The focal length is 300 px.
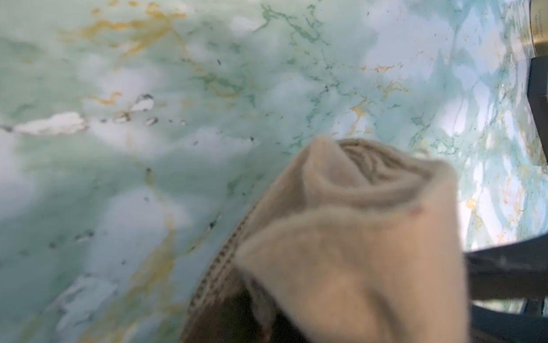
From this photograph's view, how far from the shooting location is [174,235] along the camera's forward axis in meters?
0.08

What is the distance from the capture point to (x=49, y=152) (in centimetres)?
6.6

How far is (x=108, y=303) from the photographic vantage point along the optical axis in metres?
0.07

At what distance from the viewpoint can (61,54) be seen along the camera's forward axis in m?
0.06

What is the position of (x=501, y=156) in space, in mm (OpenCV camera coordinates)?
(209, -13, 255)

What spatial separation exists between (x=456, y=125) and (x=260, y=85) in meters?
0.16

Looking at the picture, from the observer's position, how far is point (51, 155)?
6.6 cm

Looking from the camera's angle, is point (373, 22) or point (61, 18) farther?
point (373, 22)

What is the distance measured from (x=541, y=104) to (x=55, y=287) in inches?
18.08

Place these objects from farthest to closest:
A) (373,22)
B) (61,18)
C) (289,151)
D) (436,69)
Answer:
(436,69), (373,22), (289,151), (61,18)

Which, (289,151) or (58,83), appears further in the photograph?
(289,151)

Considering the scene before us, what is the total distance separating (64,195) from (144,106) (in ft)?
0.08

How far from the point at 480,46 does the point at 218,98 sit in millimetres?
244

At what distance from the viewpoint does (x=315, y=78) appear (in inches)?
4.30

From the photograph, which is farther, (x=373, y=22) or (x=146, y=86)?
(x=373, y=22)

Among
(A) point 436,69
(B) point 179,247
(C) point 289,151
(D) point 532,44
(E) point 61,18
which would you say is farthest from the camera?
(D) point 532,44

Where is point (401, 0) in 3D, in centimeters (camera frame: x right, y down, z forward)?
(7.0, -8.7, 14.4)

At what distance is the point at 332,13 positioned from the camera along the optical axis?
11.3cm

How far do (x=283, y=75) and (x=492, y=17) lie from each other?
264mm

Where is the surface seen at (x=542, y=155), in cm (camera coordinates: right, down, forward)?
(35.9, -1.9, 36.6)

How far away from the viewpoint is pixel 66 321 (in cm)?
7.1

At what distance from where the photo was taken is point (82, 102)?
6.8 cm
